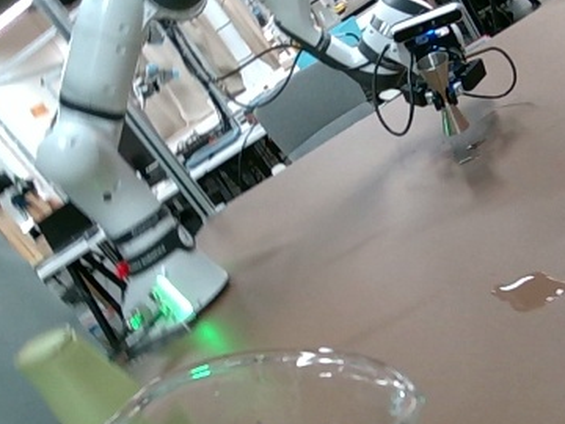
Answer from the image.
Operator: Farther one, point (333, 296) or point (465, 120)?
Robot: Point (465, 120)
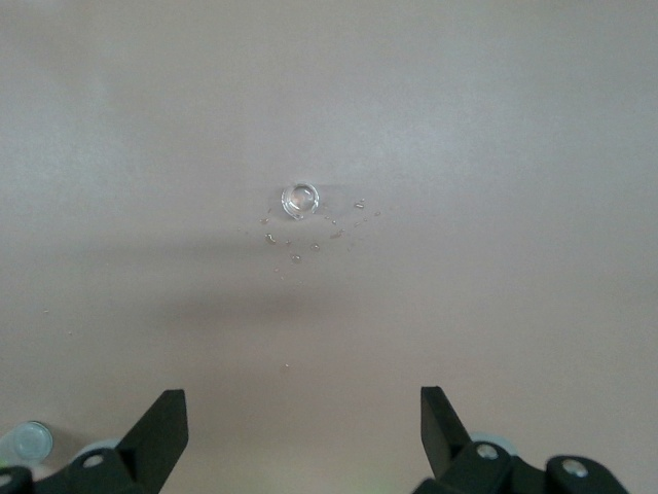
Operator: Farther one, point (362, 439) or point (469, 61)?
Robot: Point (362, 439)
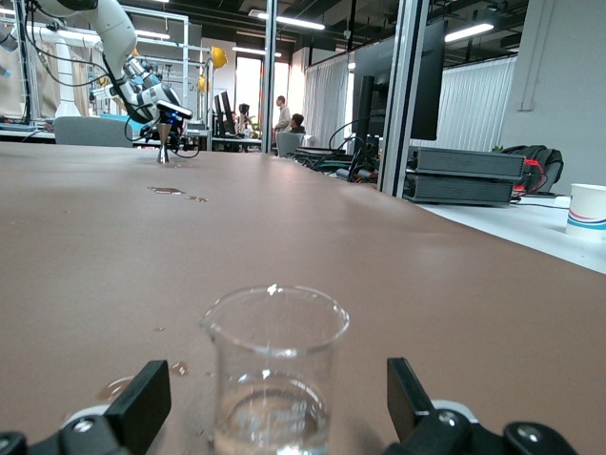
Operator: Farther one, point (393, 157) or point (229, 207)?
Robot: Point (393, 157)
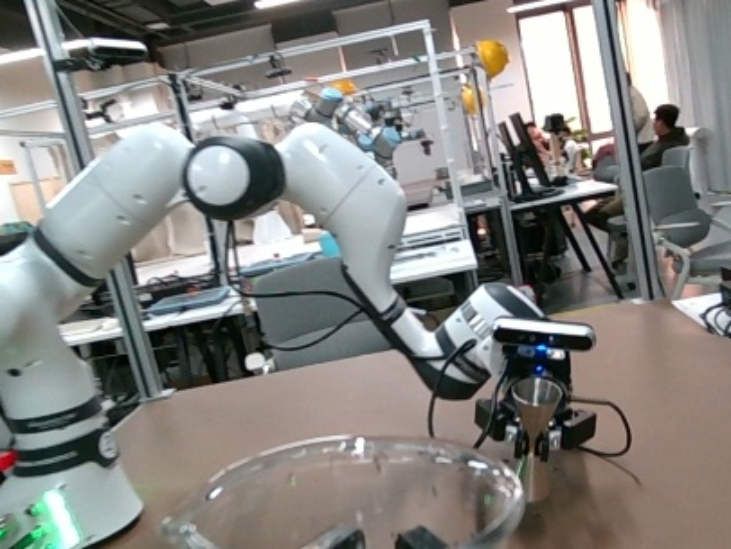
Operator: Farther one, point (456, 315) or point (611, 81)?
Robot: Point (611, 81)
